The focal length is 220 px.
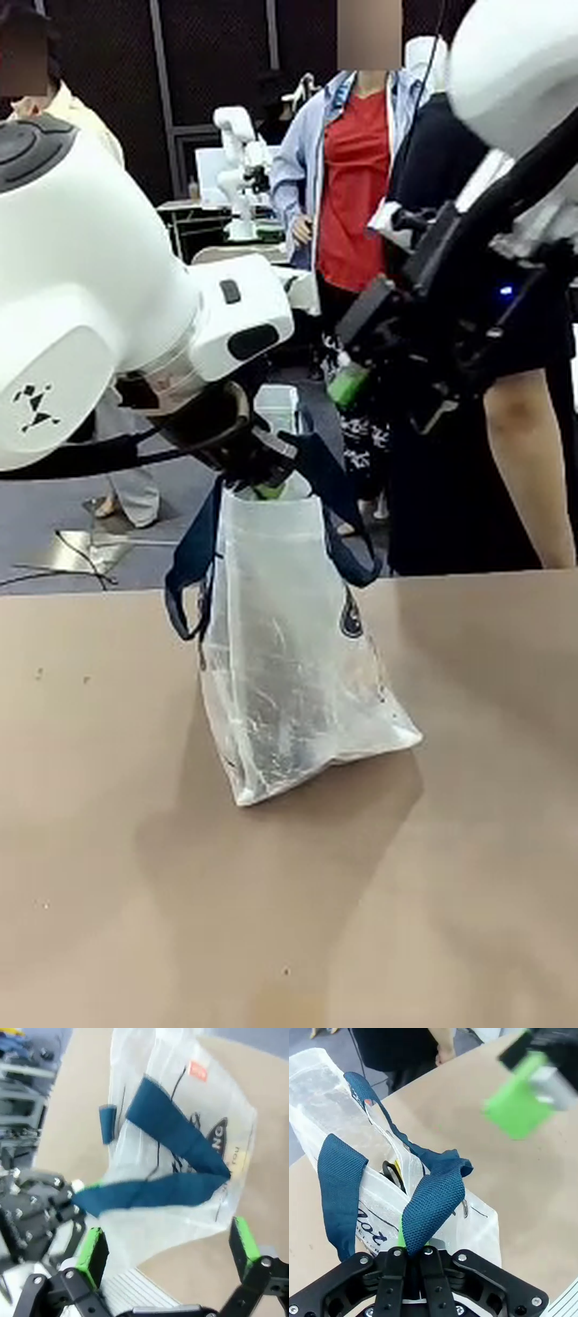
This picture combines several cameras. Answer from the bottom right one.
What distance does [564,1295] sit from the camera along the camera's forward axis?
0.365m

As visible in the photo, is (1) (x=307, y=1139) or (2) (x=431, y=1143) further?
(2) (x=431, y=1143)

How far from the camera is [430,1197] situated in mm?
125

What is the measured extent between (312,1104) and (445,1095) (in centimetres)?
36.8

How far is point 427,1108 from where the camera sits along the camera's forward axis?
0.470 m

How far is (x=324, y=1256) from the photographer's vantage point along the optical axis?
0.386 meters

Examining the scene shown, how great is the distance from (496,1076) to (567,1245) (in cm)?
43.0

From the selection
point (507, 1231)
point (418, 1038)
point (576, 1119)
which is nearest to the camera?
point (507, 1231)

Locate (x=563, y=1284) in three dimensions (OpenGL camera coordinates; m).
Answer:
(0.285, -0.239, -0.370)

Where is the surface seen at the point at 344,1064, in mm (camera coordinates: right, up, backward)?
(-747, 925, -1602)

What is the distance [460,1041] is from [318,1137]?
6.465ft

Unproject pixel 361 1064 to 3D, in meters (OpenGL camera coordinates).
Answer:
(-0.596, 0.909, -1.604)

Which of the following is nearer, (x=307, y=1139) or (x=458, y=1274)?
(x=458, y=1274)

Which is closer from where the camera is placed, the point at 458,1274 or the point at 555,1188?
the point at 458,1274

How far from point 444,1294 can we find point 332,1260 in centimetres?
39.5

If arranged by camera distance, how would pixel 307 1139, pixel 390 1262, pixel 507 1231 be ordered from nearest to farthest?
1. pixel 390 1262
2. pixel 307 1139
3. pixel 507 1231

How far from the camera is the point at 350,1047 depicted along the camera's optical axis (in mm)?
1665

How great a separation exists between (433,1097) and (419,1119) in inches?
2.68

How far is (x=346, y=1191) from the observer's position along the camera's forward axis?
0.151 metres

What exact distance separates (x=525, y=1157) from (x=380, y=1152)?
1.212 ft

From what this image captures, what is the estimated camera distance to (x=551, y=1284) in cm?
37.2

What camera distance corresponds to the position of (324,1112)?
0.156m

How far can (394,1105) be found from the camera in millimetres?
473
